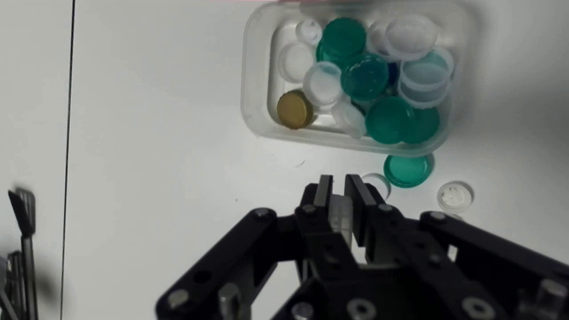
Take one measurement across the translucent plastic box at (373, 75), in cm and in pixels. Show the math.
True size ≈ 20.7 cm
Endpoints: (243, 68), (460, 80)
Size in the image = sqrt((460 - 243)^2 + (80 - 68)^2) = 217 px
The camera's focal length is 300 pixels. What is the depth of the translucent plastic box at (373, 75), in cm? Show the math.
Depth = focal length * true size / size in the image = 300 * 20.7 / 217 = 28.6 cm
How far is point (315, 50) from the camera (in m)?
0.30
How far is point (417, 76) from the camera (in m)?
0.25
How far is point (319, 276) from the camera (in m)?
0.08
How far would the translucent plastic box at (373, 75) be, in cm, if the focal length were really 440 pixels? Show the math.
Depth = focal length * true size / size in the image = 440 * 20.7 / 217 = 42.0 cm
